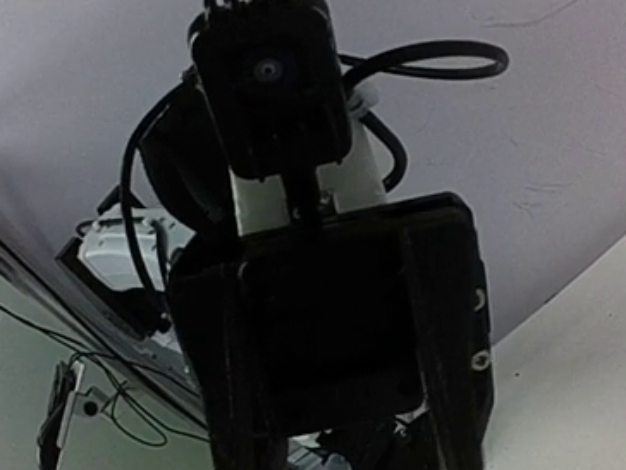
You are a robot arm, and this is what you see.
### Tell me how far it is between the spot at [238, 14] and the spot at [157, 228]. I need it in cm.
27.9 centimetres

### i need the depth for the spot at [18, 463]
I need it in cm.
141.5 centimetres

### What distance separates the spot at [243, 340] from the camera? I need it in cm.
17.0 centimetres

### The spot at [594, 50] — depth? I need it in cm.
59.4 centimetres

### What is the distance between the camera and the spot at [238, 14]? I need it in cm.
14.0 centimetres

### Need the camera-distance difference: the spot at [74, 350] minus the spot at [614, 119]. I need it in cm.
20.1 centimetres

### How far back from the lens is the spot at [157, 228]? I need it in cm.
40.0 centimetres

